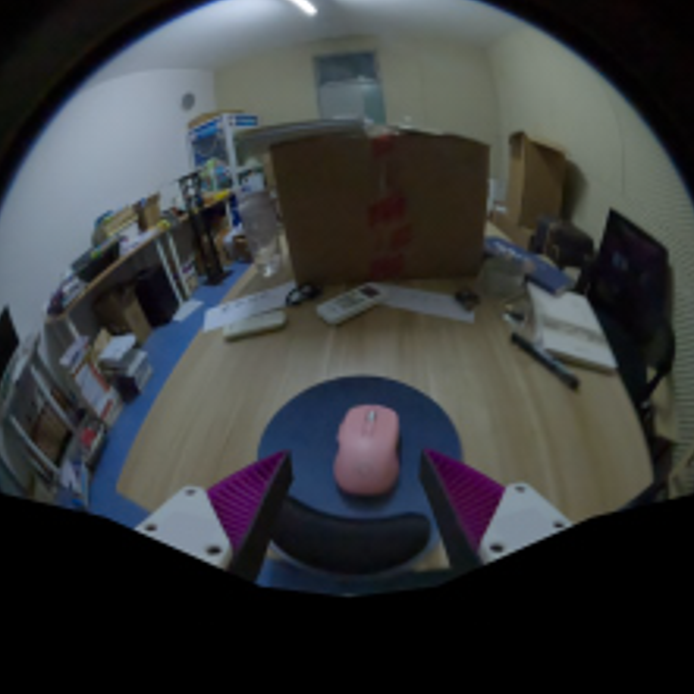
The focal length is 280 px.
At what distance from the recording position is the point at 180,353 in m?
1.648

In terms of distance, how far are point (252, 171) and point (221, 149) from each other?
1.861 feet

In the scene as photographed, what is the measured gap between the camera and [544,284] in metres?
0.475

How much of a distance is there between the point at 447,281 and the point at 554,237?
4.783 ft

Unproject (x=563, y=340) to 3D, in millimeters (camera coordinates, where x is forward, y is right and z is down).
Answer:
(358, 368, -11)

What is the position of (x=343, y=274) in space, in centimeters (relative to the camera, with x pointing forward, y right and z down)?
(56.0, -0.7, -15.0)

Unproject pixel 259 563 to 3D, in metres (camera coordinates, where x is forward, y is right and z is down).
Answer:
(0.077, -0.035, 0.085)

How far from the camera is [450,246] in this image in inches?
20.32

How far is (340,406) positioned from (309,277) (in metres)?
0.324

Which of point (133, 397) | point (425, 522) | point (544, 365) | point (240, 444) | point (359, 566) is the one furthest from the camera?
point (133, 397)

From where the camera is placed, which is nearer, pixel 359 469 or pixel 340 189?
pixel 359 469

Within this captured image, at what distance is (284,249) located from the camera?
794mm

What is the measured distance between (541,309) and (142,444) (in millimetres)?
725

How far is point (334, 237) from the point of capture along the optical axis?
50.2cm

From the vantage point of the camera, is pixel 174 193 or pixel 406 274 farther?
pixel 174 193

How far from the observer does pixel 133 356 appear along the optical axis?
1359 mm

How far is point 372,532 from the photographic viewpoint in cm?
21.0

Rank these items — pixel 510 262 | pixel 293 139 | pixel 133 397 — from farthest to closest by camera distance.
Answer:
pixel 133 397
pixel 510 262
pixel 293 139

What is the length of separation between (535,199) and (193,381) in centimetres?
234.4

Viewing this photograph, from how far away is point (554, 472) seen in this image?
0.221m

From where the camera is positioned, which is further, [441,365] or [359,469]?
[441,365]

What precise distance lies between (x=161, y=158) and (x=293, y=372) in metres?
3.363

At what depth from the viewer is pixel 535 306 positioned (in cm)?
43.9
